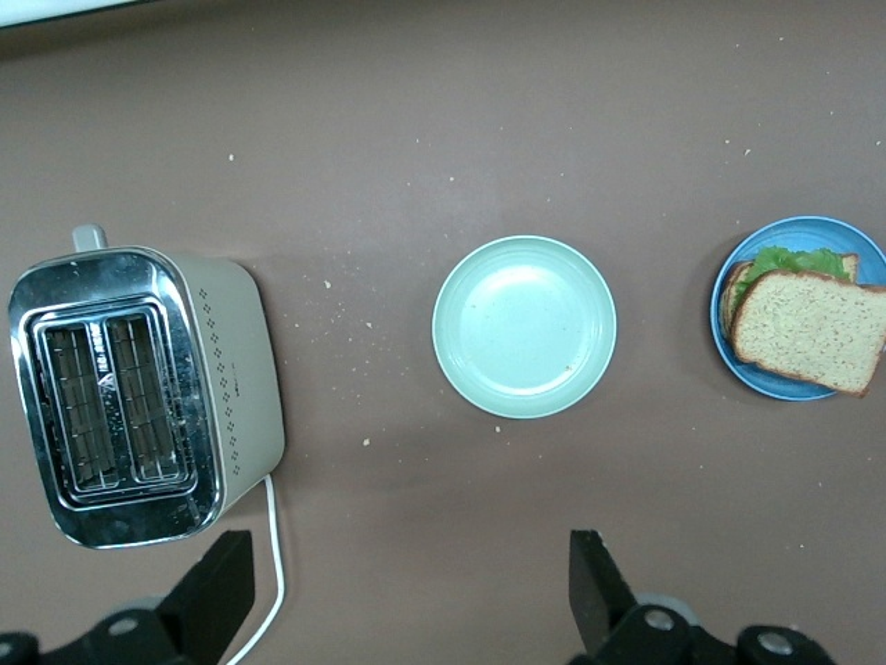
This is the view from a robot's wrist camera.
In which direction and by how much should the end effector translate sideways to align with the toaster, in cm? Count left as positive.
25.5
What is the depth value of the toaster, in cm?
46.4
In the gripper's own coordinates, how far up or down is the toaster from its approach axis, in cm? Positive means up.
2.2
